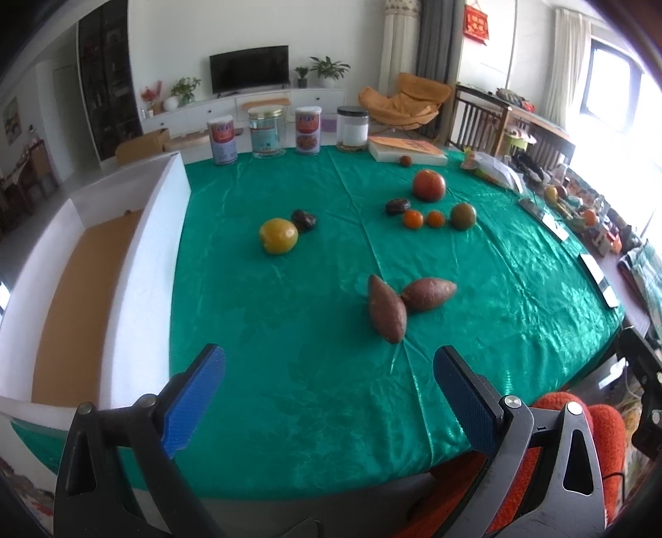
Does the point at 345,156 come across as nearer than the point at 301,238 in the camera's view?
No

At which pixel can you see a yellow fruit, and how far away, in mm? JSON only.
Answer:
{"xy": [278, 236], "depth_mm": 324}

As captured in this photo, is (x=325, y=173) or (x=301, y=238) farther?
(x=325, y=173)

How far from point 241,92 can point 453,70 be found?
2.236 m

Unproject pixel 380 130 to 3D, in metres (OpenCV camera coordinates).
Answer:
(0.510, -1.404, 2.188)

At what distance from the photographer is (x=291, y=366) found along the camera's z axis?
24.4cm

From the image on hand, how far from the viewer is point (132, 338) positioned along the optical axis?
170mm

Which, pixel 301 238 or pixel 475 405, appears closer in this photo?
pixel 475 405

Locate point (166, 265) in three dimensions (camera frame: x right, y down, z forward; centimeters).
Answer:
(-21.4, -1.1, 29.0)

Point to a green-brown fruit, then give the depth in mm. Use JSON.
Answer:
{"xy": [462, 215], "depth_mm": 389}

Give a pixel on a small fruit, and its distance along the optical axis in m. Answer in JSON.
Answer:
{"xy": [404, 161], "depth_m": 0.557}

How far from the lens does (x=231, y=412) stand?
8.14 inches

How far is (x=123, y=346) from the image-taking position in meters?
0.151

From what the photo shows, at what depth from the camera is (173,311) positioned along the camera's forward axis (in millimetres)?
279

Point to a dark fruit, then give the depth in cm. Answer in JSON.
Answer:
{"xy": [304, 219], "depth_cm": 36.6}

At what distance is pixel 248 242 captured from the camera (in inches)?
14.41

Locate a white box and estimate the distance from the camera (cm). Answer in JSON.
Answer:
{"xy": [157, 248], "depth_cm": 26.7}

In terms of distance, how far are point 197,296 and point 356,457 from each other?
0.260m

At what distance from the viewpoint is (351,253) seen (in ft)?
1.168

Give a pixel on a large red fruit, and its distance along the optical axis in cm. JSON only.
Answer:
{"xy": [429, 186], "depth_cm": 43.0}

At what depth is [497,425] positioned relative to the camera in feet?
0.182

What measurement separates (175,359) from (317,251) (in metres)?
0.233

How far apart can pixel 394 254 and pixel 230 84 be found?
114.90 inches
